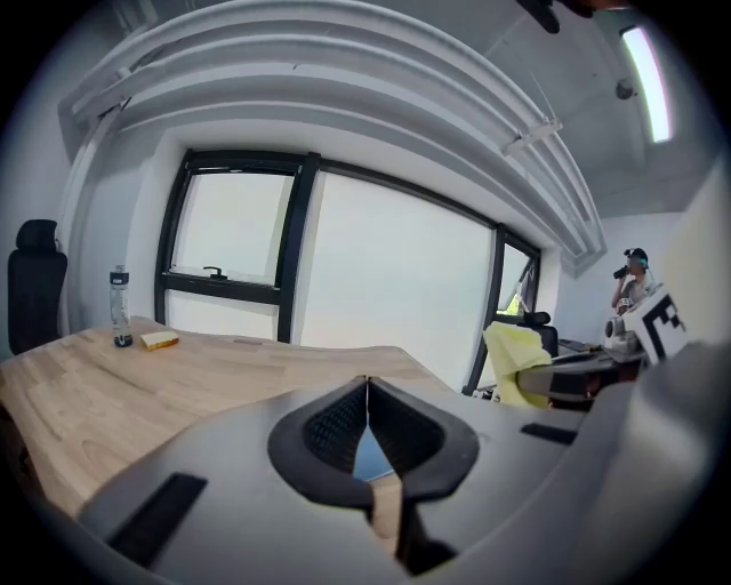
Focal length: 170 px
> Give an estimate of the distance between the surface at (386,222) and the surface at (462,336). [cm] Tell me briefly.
roughly 115.3 centimetres
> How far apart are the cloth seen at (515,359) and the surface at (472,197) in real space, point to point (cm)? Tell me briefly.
~137.6 centimetres
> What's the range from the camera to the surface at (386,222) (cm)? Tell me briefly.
Its depth is about 113.2 centimetres.
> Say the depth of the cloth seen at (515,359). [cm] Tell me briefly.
It's 13.9 centimetres away.
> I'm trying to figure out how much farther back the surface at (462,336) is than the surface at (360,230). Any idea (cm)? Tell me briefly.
28.7 centimetres farther.
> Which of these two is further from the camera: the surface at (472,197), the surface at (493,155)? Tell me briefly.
Looks like the surface at (472,197).
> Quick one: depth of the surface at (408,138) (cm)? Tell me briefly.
Maybe 76.8 centimetres.
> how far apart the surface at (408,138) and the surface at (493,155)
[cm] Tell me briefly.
approx 62.5 centimetres
